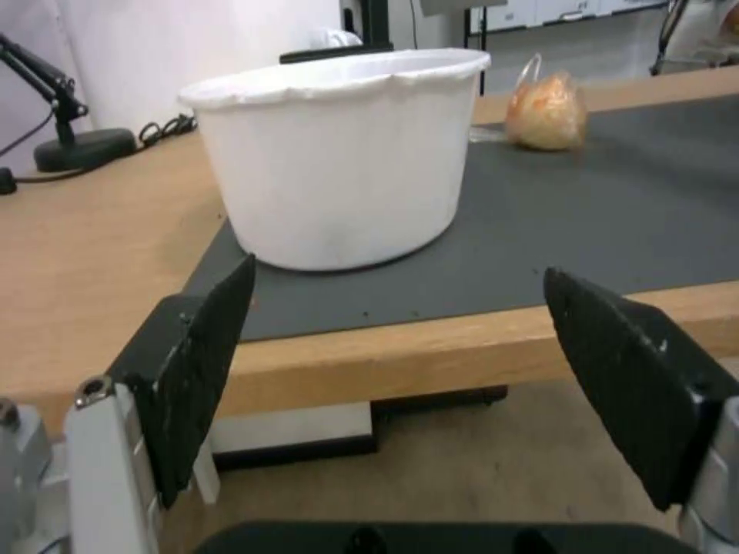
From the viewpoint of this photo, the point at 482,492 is 40.8 in away.
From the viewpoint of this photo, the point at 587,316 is 4.0 in away.
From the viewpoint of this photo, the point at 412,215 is 9.9 in away.
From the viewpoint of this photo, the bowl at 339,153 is 8.4 in away.
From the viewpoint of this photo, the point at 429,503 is 40.4 in away.
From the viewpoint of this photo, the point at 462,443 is 45.5 in away.
